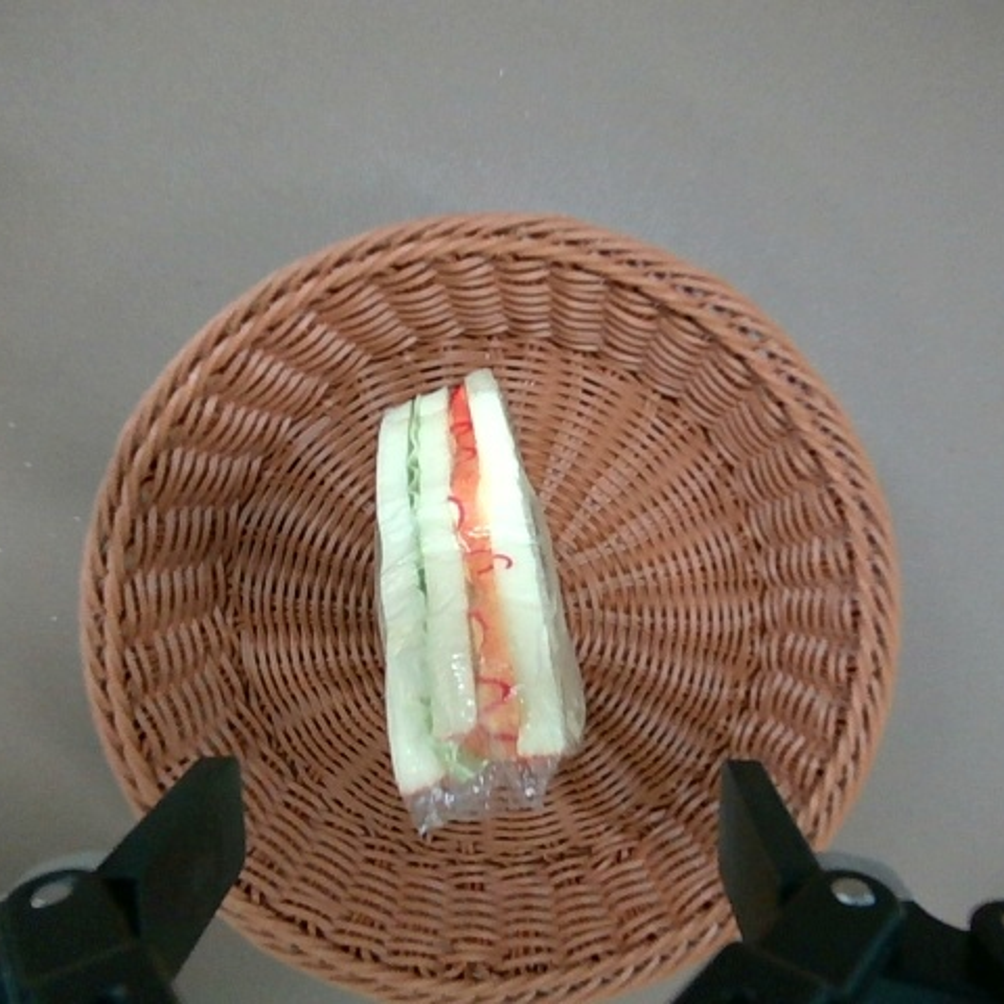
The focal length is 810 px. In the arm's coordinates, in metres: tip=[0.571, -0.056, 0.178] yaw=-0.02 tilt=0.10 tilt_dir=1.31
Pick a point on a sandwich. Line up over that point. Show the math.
Sandwich: at (467, 597)
Going straight down, the gripper lands at: (497, 689)
Gap right in the image ~ -0.009 m
Gap up in the image ~ 0.023 m
Image right, in the arm's axes = (cos(yaw), sin(yaw)) = (cos(-0.02), sin(-0.02)) = (1.000, -0.020)
Image up, in the arm's axes = (-sin(yaw), cos(yaw)) = (0.020, 1.000)
Move = gap right * image right + gap up * image up = -0.009 * (1.000, -0.020) + 0.023 * (0.020, 1.000) = (-0.009, 0.023) m
New position = tip + move = (0.571, -0.056) + (-0.009, 0.023) = (0.562, -0.033) m
Distance to move = sqrt((-0.009)**2 + 0.023**2) = 0.025 m
Lined up already (within 0.02 m)? 0.025 >= 0.02, so no
